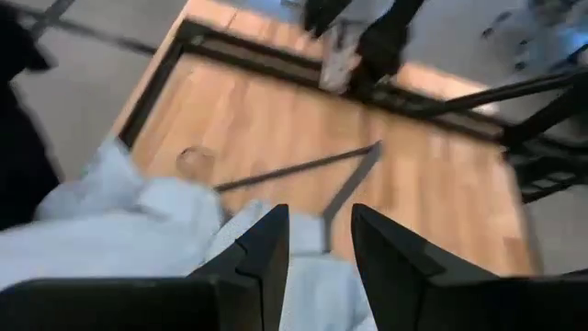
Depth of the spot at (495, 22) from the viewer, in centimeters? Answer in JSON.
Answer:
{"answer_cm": 262.7}
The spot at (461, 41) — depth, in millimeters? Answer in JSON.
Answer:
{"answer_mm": 2339}
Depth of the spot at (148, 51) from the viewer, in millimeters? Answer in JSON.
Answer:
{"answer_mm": 1600}
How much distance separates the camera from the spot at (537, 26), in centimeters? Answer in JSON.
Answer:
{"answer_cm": 267.0}
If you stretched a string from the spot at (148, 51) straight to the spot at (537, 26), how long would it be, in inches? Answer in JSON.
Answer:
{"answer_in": 127.5}
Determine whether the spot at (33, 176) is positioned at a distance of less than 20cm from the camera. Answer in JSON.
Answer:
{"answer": false}
